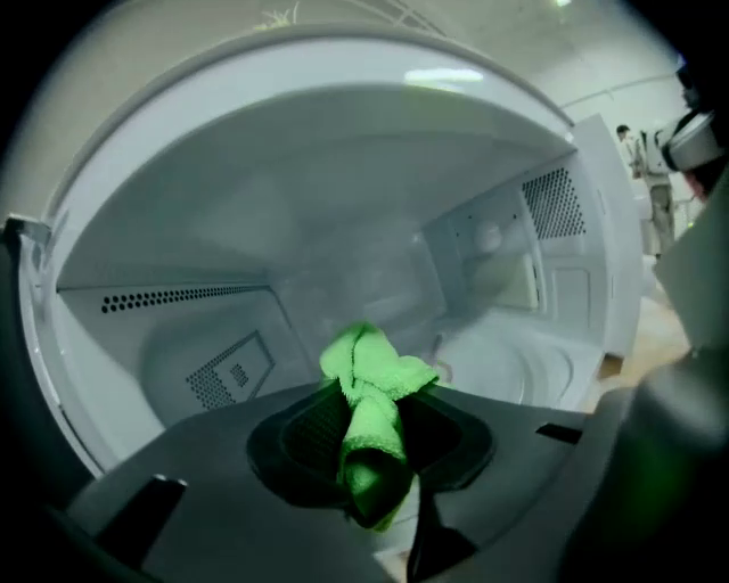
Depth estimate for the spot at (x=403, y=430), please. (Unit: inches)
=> 3 in
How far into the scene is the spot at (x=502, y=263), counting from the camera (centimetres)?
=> 18 cm
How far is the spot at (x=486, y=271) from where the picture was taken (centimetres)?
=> 21 cm
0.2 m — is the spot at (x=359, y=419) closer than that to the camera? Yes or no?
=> yes
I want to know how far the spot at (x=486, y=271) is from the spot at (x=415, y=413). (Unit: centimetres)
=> 21 cm
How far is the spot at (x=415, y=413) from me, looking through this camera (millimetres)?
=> 86 mm
